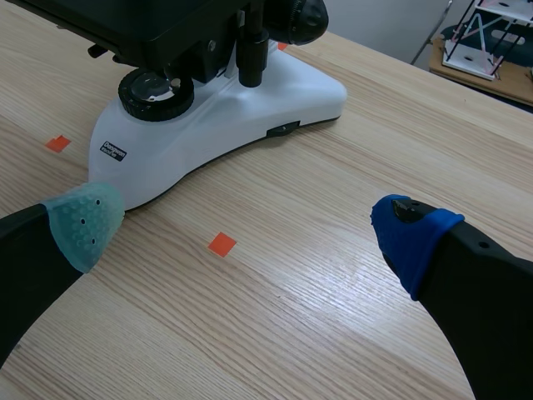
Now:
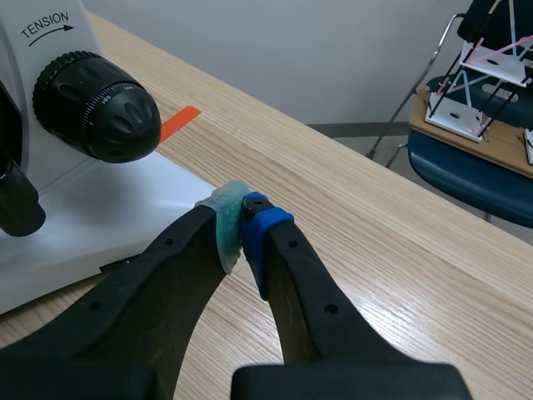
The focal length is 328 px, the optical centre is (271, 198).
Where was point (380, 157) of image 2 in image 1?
hidden
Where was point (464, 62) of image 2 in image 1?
[479, 6]
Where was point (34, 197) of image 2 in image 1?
[263, 60]
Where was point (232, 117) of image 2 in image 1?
[315, 44]
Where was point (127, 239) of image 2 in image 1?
[288, 107]
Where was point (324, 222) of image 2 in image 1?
[400, 110]
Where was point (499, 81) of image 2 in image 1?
[508, 23]
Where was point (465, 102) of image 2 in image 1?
[478, 46]
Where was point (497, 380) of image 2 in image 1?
out of view
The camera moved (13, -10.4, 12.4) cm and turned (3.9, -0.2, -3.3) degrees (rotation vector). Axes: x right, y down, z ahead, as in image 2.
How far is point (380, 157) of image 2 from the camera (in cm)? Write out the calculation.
Same point in image 1: hidden, so can't triangulate
Depth by eye ≈ 148.2 cm
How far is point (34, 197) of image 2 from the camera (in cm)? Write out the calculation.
Same point in image 1: (263, 60)
Lens distortion: small
Corrected for the turn = (263, 60) rotated by (-3.9, 0.2, 3.3) degrees = (271, 85)
Parallax in x = 271 - 34 = 237 px
Pixels from centre = 271 - 271 = 0 px
Depth = (focal length · move right - pixels from centre · move ahead) / parallax = (328 · 13 - 0 · 12.4) / 237 = (4264 - 0) / 237 = 4264 / 237 = 18.0 cm
